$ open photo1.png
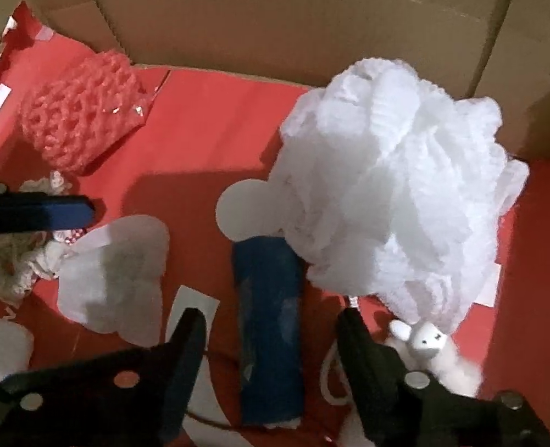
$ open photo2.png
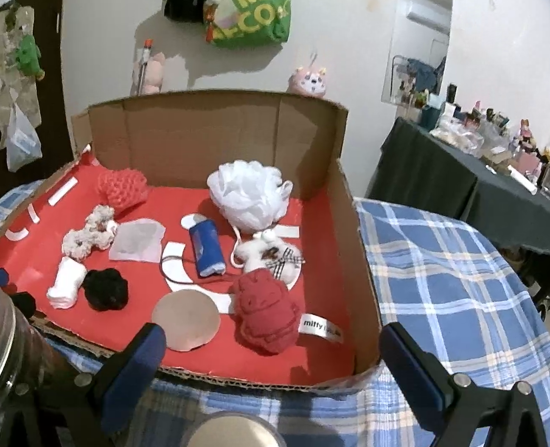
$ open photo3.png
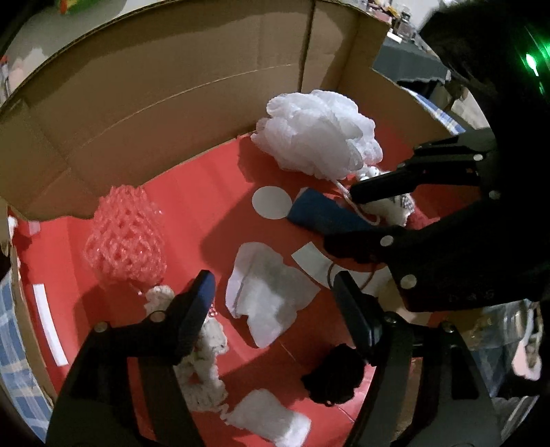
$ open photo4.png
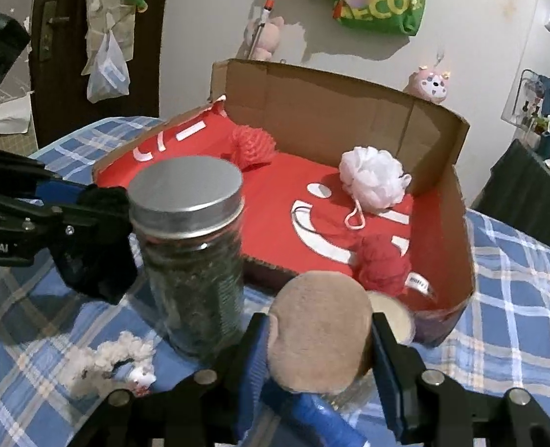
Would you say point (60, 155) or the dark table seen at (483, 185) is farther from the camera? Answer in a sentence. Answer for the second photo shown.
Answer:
Between the dark table seen at (483, 185) and point (60, 155), the one that lies farther from the camera is point (60, 155).
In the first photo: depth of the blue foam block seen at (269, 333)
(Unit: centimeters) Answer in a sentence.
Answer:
The estimated depth of the blue foam block seen at (269, 333) from the camera is 11.7 cm.
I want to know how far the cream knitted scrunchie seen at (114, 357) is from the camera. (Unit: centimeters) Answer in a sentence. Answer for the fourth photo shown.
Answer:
The estimated depth of the cream knitted scrunchie seen at (114, 357) from the camera is 15.6 cm.
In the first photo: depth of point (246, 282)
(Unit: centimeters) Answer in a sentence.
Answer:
Point (246, 282) is at a depth of 12.9 cm.
